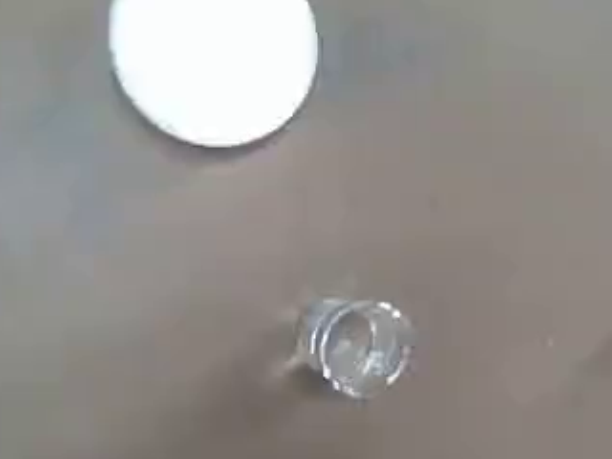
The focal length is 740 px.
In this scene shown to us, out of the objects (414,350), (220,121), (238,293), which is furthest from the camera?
(414,350)

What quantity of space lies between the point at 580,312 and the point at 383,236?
0.18 meters

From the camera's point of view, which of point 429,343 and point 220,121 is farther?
point 429,343

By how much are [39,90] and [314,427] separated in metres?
0.28

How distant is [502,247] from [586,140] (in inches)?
4.33

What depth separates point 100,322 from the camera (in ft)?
1.56

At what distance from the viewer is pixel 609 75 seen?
0.58 m

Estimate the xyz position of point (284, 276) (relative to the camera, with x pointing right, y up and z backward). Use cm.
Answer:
(-1.4, -3.3, -50.9)

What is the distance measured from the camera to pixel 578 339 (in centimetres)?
57.5

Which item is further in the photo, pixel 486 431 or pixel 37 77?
pixel 486 431

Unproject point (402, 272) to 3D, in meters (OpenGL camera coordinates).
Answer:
(0.070, -0.032, -0.534)

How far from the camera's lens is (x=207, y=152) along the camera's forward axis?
0.50m

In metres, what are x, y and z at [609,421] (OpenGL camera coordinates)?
(0.250, -0.158, -0.583)

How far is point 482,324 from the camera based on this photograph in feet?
1.81

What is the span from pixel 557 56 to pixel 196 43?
0.903 ft

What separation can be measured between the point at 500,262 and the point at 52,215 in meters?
0.32

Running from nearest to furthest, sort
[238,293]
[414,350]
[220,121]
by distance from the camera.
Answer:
[220,121] < [238,293] < [414,350]

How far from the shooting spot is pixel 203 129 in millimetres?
457

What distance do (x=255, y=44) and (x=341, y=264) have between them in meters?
0.15

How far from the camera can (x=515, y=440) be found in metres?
0.56

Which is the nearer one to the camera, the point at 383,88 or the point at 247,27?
the point at 247,27

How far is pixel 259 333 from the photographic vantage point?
19.83 inches

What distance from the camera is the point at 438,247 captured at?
0.54 meters
